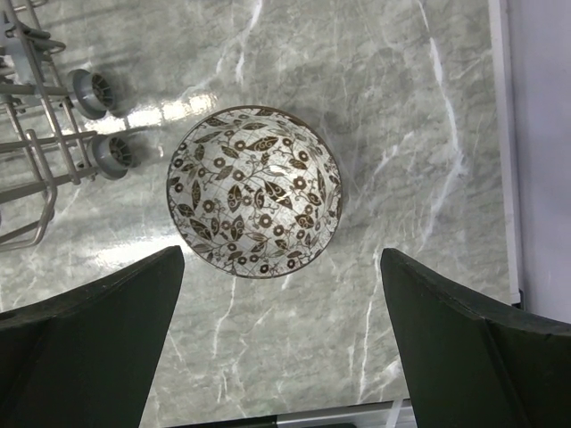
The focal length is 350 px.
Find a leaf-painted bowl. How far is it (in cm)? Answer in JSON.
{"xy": [254, 182], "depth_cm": 27.8}
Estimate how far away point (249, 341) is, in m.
0.332
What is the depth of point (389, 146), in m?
0.271
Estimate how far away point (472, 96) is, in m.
0.256
